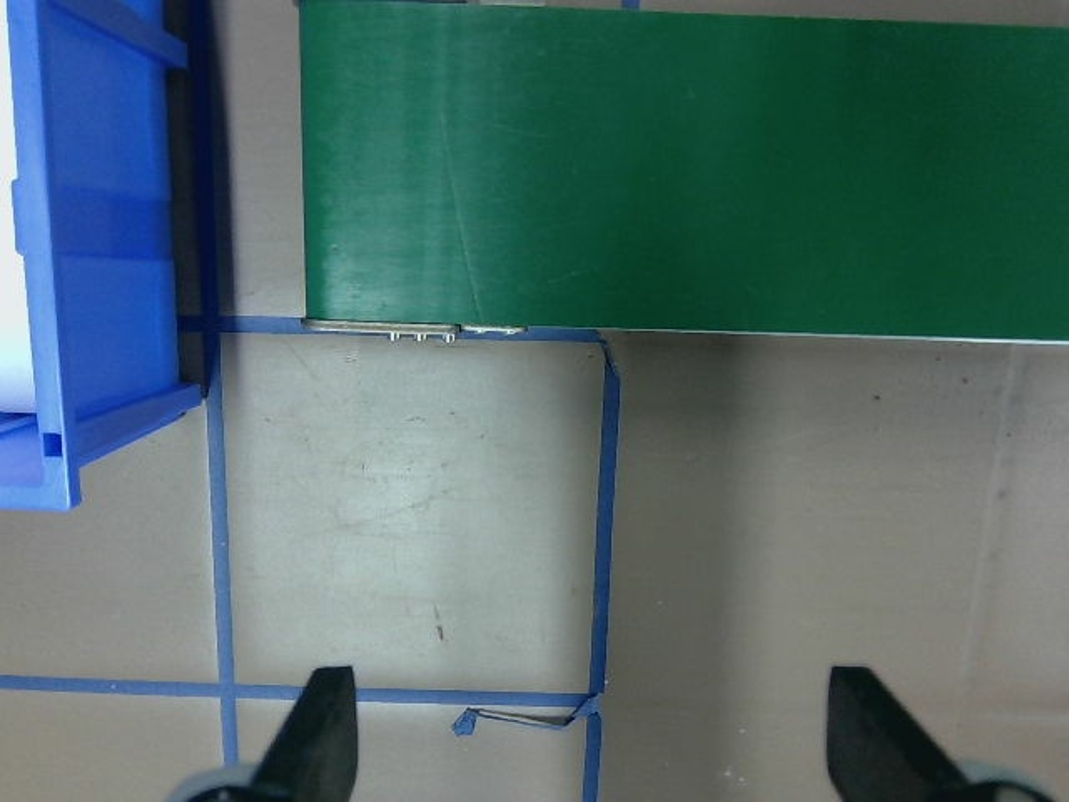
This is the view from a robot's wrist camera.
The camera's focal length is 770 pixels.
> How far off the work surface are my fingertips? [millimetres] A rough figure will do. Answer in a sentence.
I'd estimate 314mm.
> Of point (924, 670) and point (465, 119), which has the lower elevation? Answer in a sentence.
It's point (924, 670).
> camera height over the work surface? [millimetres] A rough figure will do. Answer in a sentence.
It's 461mm up.
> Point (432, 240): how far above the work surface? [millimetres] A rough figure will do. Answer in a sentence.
It's 68mm up.
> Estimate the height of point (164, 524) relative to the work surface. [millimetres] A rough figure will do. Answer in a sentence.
It's 0mm up.
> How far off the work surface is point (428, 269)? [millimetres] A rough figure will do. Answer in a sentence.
Its height is 69mm.
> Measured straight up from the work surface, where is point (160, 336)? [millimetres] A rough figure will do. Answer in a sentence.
It's 25mm up.
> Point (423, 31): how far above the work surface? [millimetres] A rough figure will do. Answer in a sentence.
Its height is 69mm.
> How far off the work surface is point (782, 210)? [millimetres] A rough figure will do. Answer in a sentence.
It's 68mm up.
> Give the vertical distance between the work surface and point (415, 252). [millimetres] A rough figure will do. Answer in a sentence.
Its height is 69mm.
